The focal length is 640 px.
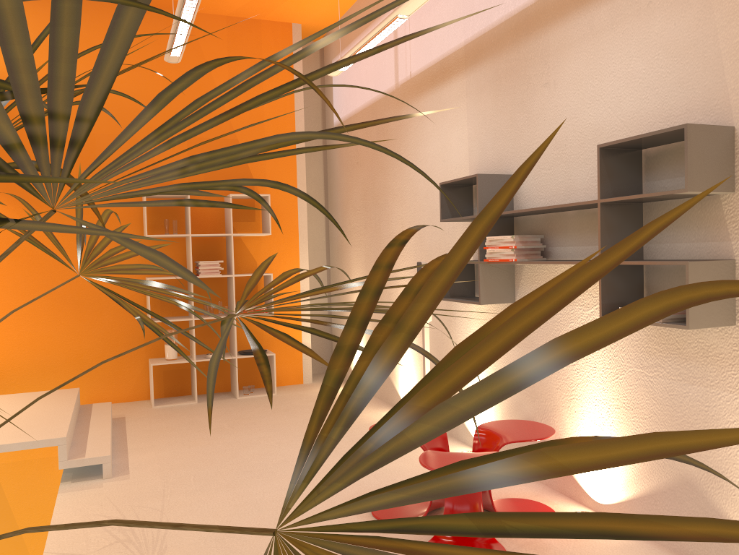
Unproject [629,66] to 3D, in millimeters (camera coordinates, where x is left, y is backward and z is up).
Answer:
(-1229, -3024, 994)

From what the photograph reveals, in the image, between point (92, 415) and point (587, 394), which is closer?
point (587, 394)

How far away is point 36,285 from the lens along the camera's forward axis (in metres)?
5.95

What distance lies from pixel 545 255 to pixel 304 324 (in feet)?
12.2

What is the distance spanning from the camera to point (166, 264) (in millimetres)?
1174

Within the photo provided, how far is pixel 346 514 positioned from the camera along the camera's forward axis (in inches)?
24.9

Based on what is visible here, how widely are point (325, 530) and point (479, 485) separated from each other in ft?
0.52

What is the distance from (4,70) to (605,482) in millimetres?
5951

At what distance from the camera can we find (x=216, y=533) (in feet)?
10.6

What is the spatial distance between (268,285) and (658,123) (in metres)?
2.14

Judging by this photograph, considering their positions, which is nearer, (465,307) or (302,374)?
(465,307)

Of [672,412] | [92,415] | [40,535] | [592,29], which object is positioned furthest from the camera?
[40,535]

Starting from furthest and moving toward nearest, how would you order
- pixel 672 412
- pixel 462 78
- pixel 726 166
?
pixel 462 78 → pixel 672 412 → pixel 726 166

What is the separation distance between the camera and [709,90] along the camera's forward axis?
263cm

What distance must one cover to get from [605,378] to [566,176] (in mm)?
1087

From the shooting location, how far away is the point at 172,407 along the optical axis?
597cm

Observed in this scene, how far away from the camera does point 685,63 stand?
2734 mm

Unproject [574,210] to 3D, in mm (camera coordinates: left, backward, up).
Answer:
(-1095, -3426, 357)

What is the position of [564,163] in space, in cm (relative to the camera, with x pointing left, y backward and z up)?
(-106, -348, 62)

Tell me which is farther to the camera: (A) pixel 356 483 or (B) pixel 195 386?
(B) pixel 195 386

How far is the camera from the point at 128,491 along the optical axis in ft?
12.6

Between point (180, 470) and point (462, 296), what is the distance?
220 cm

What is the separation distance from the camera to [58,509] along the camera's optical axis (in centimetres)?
359
